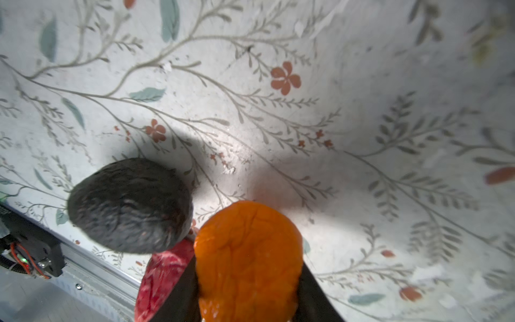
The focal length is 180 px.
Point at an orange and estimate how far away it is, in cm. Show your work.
Location: (249, 240)
Edge pixels: (196, 261), (302, 261)
Span in the image = 302 - 196 = 106 px
Real span ~ 4.3 cm
Depth = focal length * real span / span in the image = 180 * 4.3 / 106 = 7.3 cm
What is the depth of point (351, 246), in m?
0.112
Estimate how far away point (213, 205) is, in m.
0.132
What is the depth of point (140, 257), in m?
0.185
